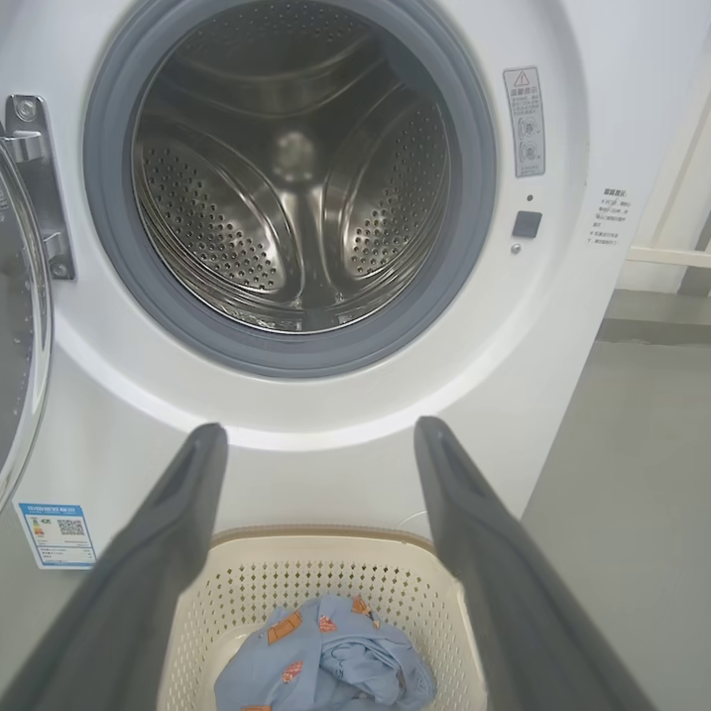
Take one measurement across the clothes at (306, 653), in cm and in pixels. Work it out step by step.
Physical span ≈ 16.7 cm
Edge pixels: (235, 653), (419, 653)
Span in the image = 419 - 235 = 184 px
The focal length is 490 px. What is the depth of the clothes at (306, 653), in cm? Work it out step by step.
Depth = focal length * physical span / span in the image = 490 * 16.7 / 184 = 44.5 cm
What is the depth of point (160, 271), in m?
0.403
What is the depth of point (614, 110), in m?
0.350
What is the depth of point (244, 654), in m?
0.437
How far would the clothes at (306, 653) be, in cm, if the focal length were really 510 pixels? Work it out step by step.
Depth = focal length * physical span / span in the image = 510 * 16.7 / 184 = 46.3 cm
